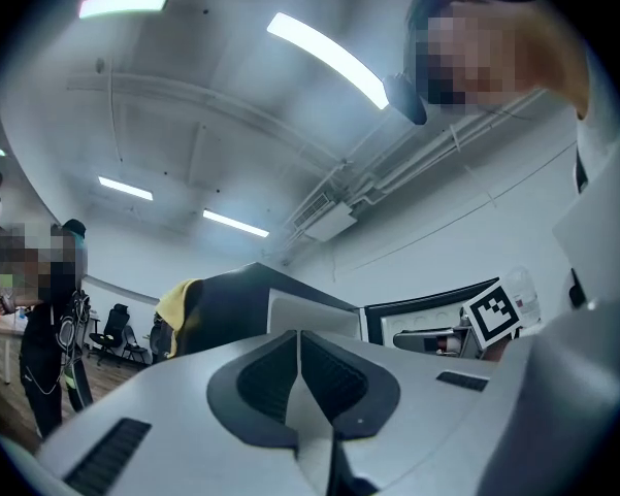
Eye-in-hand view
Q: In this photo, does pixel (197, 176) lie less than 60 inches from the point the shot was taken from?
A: Nope.
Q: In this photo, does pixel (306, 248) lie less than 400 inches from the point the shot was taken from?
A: Yep.
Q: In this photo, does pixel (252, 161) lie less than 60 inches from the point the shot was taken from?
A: Nope.
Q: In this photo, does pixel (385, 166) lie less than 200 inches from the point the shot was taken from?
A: Yep.
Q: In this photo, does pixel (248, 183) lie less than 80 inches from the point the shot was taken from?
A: Nope.
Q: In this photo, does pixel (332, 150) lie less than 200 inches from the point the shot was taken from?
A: Yep.
